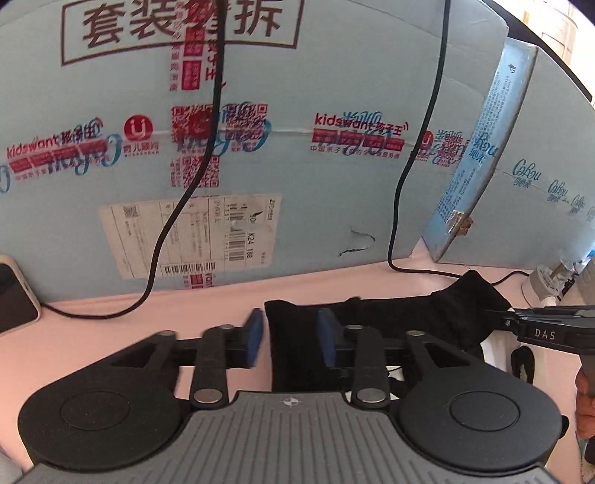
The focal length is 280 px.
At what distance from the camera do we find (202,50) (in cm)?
11.0

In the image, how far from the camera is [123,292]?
211 millimetres

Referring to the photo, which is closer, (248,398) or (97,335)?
(248,398)

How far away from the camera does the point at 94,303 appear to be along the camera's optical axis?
0.199 metres

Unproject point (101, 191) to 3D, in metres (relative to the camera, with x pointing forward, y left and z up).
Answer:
(0.144, 0.118, 0.036)

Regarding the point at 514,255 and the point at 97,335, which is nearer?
the point at 97,335

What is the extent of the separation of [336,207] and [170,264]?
0.139 m

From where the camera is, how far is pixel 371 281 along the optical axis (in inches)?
10.59

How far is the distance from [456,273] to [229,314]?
26.9 centimetres

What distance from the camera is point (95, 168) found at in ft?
0.435

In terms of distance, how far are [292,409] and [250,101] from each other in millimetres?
146

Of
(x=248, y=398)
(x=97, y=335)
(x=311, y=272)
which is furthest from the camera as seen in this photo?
(x=311, y=272)

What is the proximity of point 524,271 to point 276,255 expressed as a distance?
402mm

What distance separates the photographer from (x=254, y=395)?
60 mm

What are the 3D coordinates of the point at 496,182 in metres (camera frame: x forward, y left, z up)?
(0.220, -0.211, 0.067)

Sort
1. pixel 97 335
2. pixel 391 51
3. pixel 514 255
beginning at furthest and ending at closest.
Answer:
pixel 514 255
pixel 97 335
pixel 391 51

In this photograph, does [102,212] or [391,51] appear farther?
[102,212]

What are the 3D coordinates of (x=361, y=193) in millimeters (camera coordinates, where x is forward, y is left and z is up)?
(211, -57, 43)

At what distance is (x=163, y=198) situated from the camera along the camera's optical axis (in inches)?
6.50

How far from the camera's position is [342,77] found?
0.459 ft

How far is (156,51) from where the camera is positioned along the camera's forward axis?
0.101 metres

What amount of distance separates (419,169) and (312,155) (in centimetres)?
9.8

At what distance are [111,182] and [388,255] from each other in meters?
0.245
